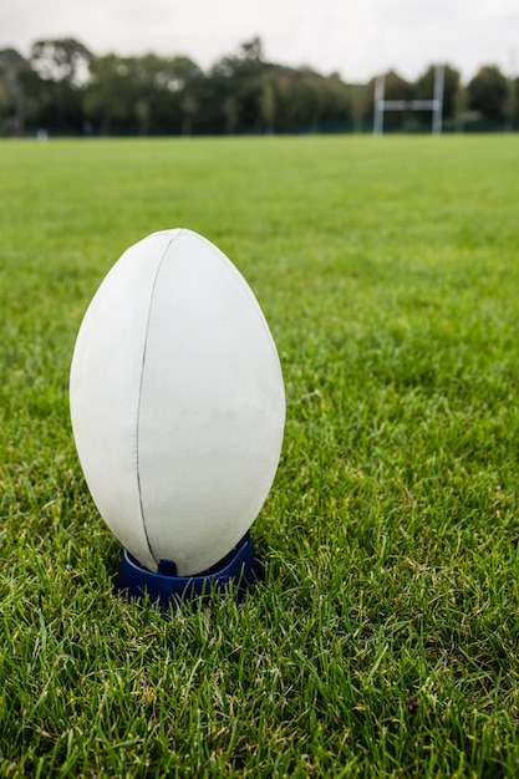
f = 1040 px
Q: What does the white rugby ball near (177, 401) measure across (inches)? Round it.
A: 7 in
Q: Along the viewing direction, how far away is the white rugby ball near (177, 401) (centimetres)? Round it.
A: 84 cm
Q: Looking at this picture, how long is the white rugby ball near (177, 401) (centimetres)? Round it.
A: 28 cm
